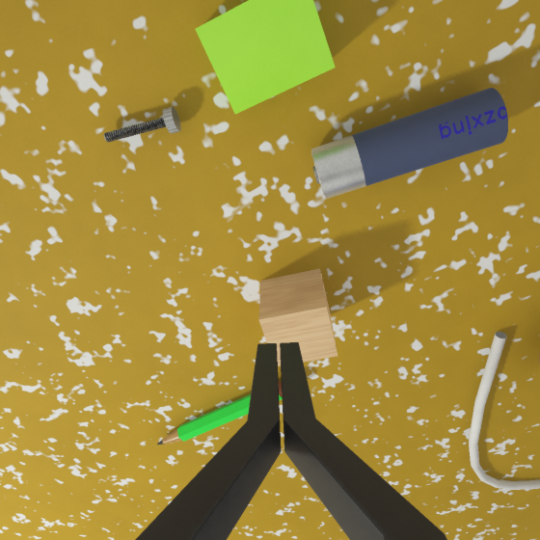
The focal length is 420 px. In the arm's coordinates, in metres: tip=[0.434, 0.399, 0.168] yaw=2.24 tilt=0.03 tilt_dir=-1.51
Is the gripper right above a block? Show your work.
Block: at (265, 48)
Spot straight below the gripper: (276, 203)
Error right in the image ~ -0.003 m
Error up in the image ~ 0.064 m
Image right, in the arm's axes = (cos(yaw), sin(yaw)) = (cos(2.24), sin(2.24)) = (-0.620, 0.784)
Image up, in the arm's axes = (-sin(yaw), cos(yaw)) = (-0.784, -0.620)
Move = error right * image right + error up * image up = -0.003 * (-0.620, 0.784) + 0.064 * (-0.784, -0.620) = (-0.048, -0.042) m
Target = tip + move = (0.434, 0.399) + (-0.048, -0.042) = (0.386, 0.357) m
Distance to move = sqrt((-0.048)**2 + (-0.042)**2) = 0.064 m
Lined up (within 0.02 m)? 0.064 >= 0.02, so no
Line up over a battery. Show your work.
Battery: at (412, 143)
Spot straight below the gripper: (276, 203)
Error right in the image ~ 0.050 m
Error up in the image ~ 0.032 m
Image right, in the arm's axes = (cos(yaw), sin(yaw)) = (cos(2.24), sin(2.24)) = (-0.620, 0.784)
Image up, in the arm's axes = (-sin(yaw), cos(yaw)) = (-0.784, -0.620)
Move = error right * image right + error up * image up = 0.050 * (-0.620, 0.784) + 0.032 * (-0.784, -0.620) = (-0.056, 0.019) m
Target = tip + move = (0.434, 0.399) + (-0.056, 0.019) = (0.378, 0.418) m
Distance to move = sqrt((-0.056)**2 + 0.019**2) = 0.059 m
Lined up before moving (within 0.02 m)? 0.059 >= 0.02, so no
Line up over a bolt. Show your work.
Bolt: at (148, 126)
Spot straight below the gripper: (276, 203)
Error right in the image ~ -0.051 m
Error up in the image ~ 0.038 m
Image right, in the arm's axes = (cos(yaw), sin(yaw)) = (cos(2.24), sin(2.24)) = (-0.620, 0.784)
Image up, in the arm's axes = (-sin(yaw), cos(yaw)) = (-0.784, -0.620)
Move = error right * image right + error up * image up = -0.051 * (-0.620, 0.784) + 0.038 * (-0.784, -0.620) = (0.002, -0.064) m
Target = tip + move = (0.434, 0.399) + (0.002, -0.064) = (0.436, 0.335) m
Distance to move = sqrt(0.002**2 + (-0.064)**2) = 0.064 m
Lined up before moving (within 0.02 m)? 0.064 >= 0.02, so no
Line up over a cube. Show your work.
Cube: at (298, 314)
Spot straight below the gripper: (276, 203)
Error right in the image ~ 0.008 m
Error up in the image ~ -0.040 m
Image right, in the arm's axes = (cos(yaw), sin(yaw)) = (cos(2.24), sin(2.24)) = (-0.620, 0.784)
Image up, in the arm's axes = (-sin(yaw), cos(yaw)) = (-0.784, -0.620)
Move = error right * image right + error up * image up = 0.008 * (-0.620, 0.784) + (-0.040) * (-0.784, -0.620) = (0.026, 0.031) m
Target = tip + move = (0.434, 0.399) + (0.026, 0.031) = (0.460, 0.430) m
Distance to move = sqrt(0.026**2 + 0.031**2) = 0.040 m
Lined up before moving (within 0.02 m)? 0.040 >= 0.02, so no
